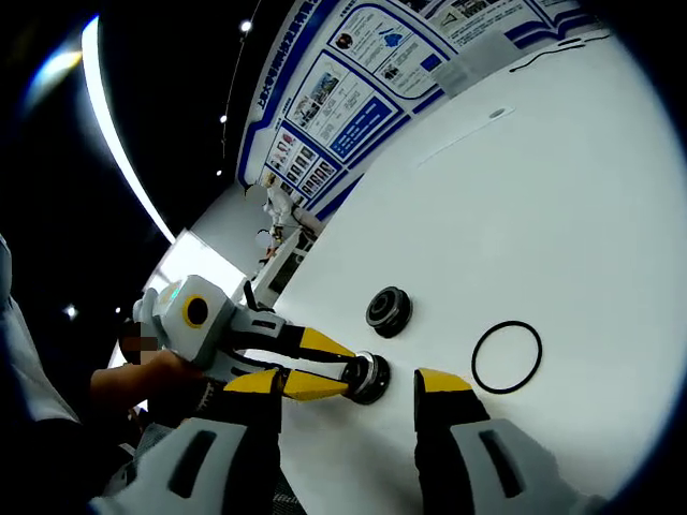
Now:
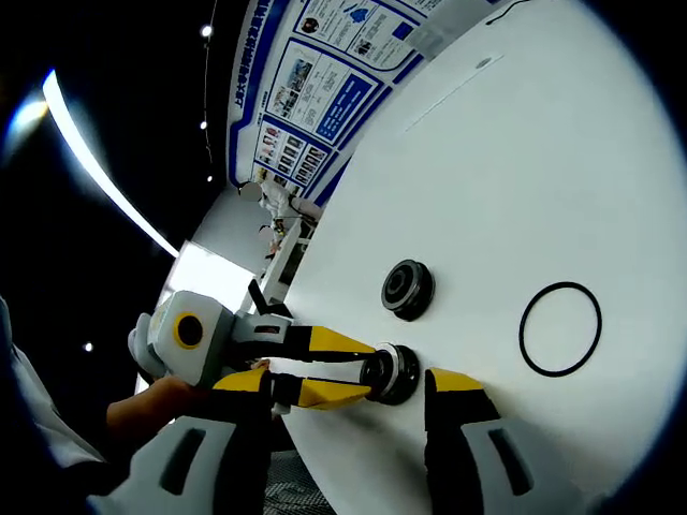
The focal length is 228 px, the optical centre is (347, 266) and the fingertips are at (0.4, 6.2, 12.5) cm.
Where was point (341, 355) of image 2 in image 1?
[326, 355]
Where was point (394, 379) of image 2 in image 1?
[367, 382]
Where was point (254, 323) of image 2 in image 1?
[253, 317]
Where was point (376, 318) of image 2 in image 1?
[358, 331]
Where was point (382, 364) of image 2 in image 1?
[359, 368]
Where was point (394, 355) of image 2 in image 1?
[371, 362]
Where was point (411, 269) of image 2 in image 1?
[394, 295]
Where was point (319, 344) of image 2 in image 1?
[309, 343]
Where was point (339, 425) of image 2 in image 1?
[310, 416]
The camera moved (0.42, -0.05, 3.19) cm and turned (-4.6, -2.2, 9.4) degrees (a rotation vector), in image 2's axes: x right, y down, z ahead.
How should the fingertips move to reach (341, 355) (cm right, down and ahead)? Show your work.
Match in image 1: (326, 355)
Lens distortion: too large to triangulate
Depth by eye ≈ 14.5 cm
Right of the camera ≈ -0.4 cm
Down from the camera ≈ 6.0 cm
From the fingertips = (right, down, depth) − fingertips = (-0.4, 6.0, 14.5) − (0.4, 6.2, 12.5) = (-0.8, -0.2, 2.0) cm
If I closed now, would that point be between the fingertips? no
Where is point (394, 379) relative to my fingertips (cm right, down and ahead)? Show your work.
Match in image 1: (367, 382)
Lens distortion: small
With the camera's turn undone = (367, 382) rotated by (4.6, 2.2, -9.4) degrees = (392, 355)
Parallax in y = 355 − 379 = -24 px
Pixels from centre = 355 − 266 = 89 px
Depth = (focal length × move down − pixels from centre × move ahead) / parallax = (228 × (-0.05) − 89 × 3.19) / (-24) = (-11.4 − 283.91) / (-24) = -295.31 / (-24) = 12.3 cm
Right of the camera ≈ 2.8 cm
Down from the camera ≈ 6.9 cm
From the fingertips = (right, down, depth) − fingertips = (2.8, 6.9, 12.3) − (0.4, 6.2, 12.5) = (2.4, 0.7, -0.2) cm
If I closed now, would that point be between the fingertips? maybe
